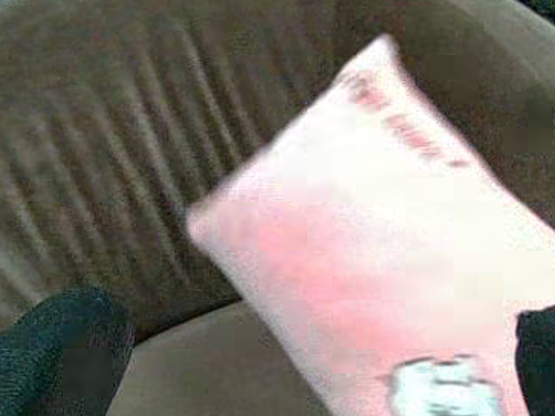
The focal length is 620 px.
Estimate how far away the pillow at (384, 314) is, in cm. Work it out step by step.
True span ~ 24.8 cm
Endpoints: (305, 378), (522, 203)
Span in the image = sqrt((522 - 305)**2 + (378 - 203)**2) = 279 px
Distance from the camera = focal length * true span / span in the image = 620 * 24.8 / 279 = 55.1 cm
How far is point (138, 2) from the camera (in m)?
0.638
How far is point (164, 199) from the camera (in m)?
0.664
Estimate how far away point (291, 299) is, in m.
0.567
